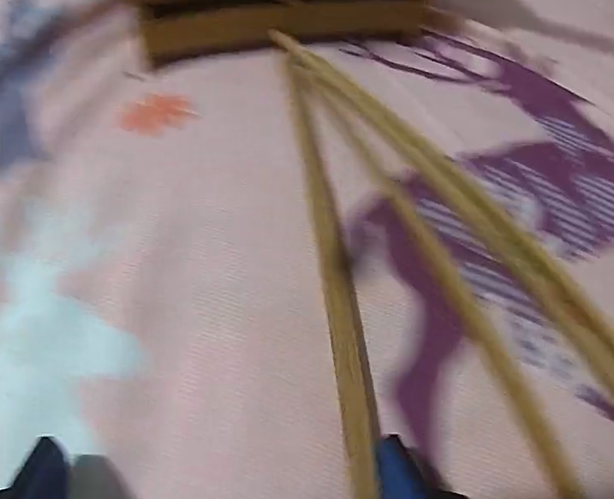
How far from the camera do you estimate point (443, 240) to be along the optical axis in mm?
167

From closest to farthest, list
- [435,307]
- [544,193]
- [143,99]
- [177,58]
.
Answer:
[435,307] < [544,193] < [143,99] < [177,58]

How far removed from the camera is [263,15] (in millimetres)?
225

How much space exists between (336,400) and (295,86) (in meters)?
0.138

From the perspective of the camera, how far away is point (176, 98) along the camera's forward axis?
20.9 cm

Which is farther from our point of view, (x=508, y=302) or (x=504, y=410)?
(x=508, y=302)

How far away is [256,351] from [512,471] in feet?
0.247

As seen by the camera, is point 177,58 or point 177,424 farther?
point 177,58

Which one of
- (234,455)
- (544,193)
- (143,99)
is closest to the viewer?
(234,455)

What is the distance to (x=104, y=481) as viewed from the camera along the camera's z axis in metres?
0.110

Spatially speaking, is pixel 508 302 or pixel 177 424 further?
pixel 508 302

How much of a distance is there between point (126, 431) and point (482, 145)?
16.6 centimetres

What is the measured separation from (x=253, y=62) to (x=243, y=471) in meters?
0.178

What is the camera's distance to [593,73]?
0.252 metres

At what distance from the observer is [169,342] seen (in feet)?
0.446

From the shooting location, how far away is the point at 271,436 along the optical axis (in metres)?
0.122

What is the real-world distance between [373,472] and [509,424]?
4.1 cm

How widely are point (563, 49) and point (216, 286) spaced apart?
0.249 metres

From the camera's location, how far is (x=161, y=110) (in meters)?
0.202

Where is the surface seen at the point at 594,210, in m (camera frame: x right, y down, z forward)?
(0.112, -0.017, 0.183)

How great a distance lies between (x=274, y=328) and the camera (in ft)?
0.464

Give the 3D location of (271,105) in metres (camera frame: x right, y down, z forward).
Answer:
(-0.013, -0.058, 0.207)

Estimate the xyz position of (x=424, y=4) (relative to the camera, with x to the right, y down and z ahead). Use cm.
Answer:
(6.3, -12.4, 24.3)
